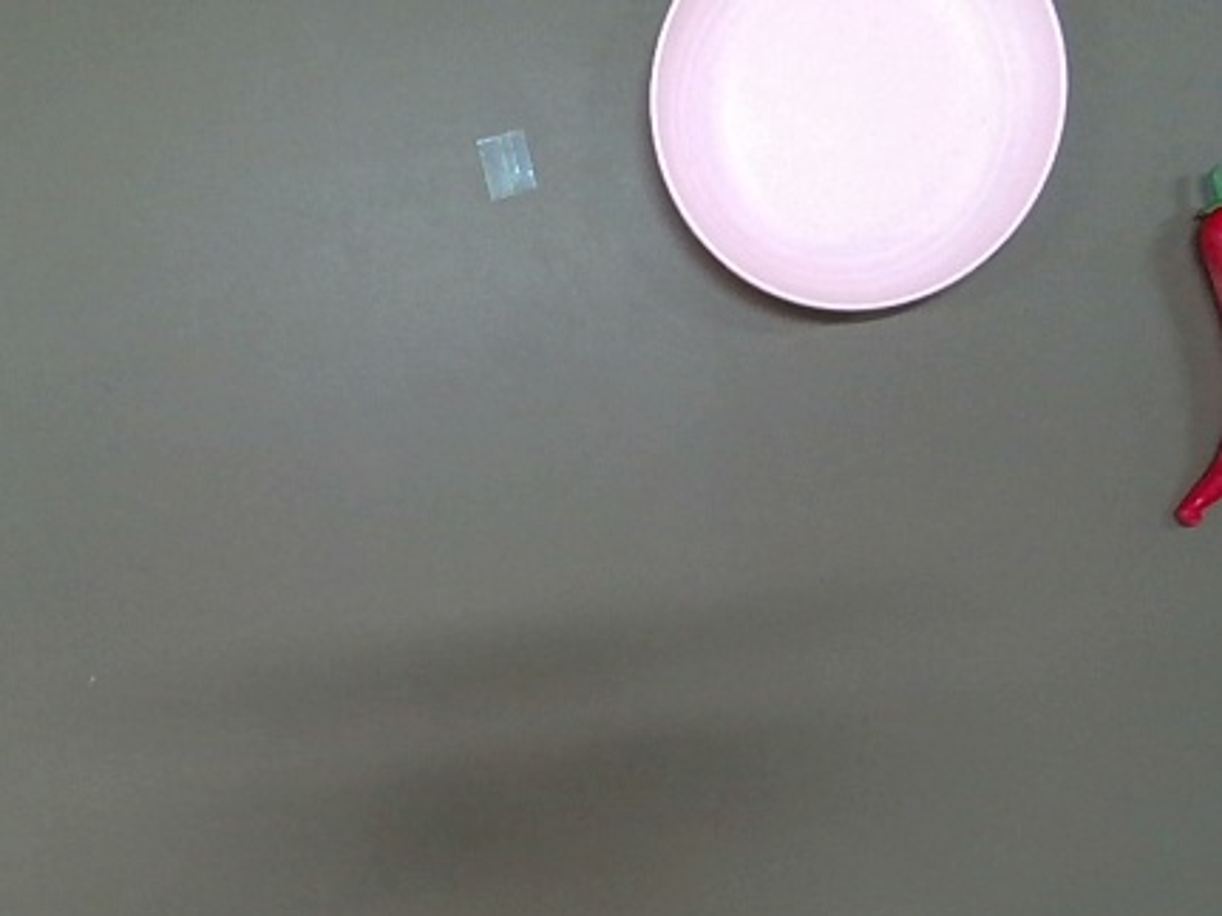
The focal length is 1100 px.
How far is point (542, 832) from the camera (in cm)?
59.8
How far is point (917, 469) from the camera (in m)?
0.565
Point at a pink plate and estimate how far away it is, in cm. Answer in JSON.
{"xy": [860, 95], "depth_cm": 53.4}
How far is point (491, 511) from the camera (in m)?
0.573
